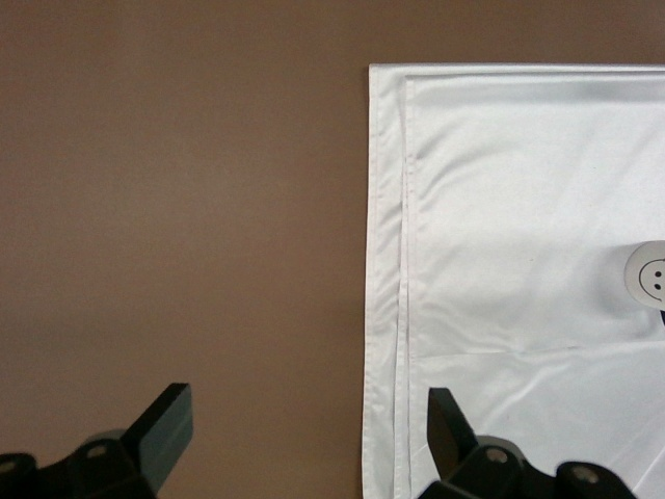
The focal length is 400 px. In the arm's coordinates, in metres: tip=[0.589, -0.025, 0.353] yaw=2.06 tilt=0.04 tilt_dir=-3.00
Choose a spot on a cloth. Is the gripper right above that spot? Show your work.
Cloth: pixel (517, 176)
Spot straight below the gripper: (325, 287)
Offset right in the image ≈ 0.248 m
Offset up in the image ≈ 0.135 m
Image right, in the arm's axes = (cos(yaw), sin(yaw)) = (cos(2.06), sin(2.06)) = (-0.470, 0.883)
Image up, in the arm's axes = (-sin(yaw), cos(yaw)) = (-0.883, -0.470)
Move = offset right × image right + offset up × image up = 0.248 × (-0.470, 0.883) + 0.135 × (-0.883, -0.470) = (-0.236, 0.156) m
New position = tip + move = (0.589, -0.025) + (-0.236, 0.156) = (0.353, 0.131) m
Distance to move = √((-0.236)² + 0.156²) = 0.283 m
Lined up (within 0.02 m)? 0.283 ≥ 0.02, so no
